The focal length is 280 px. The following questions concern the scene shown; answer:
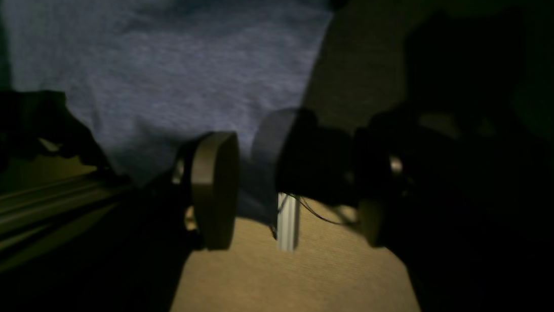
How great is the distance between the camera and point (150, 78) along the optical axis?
160 millimetres

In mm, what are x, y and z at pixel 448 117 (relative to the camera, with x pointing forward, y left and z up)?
(119, -76, 17)

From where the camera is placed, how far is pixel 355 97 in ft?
0.428

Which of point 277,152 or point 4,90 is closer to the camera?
point 277,152

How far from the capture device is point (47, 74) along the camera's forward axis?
0.627 feet

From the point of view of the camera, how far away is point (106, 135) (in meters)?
0.152

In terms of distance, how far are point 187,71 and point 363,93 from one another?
0.309ft

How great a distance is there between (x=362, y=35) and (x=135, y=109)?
12.3 centimetres

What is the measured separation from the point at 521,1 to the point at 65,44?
9.50 inches

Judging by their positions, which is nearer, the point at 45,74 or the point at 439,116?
the point at 439,116

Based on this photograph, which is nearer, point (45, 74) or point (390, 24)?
point (390, 24)

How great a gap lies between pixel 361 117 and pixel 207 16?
0.094 m

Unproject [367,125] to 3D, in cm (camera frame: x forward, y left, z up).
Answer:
(13.1, -4.4, 1.5)

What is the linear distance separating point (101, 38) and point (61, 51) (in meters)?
0.035

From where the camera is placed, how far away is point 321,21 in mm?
128

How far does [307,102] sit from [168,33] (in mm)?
86

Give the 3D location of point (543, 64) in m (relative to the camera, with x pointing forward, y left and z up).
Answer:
(0.103, -0.106, 0.036)

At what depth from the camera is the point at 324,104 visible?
136mm

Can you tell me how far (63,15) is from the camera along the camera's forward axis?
17.5 centimetres

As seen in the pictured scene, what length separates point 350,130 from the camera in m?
0.135

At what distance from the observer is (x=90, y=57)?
0.566ft
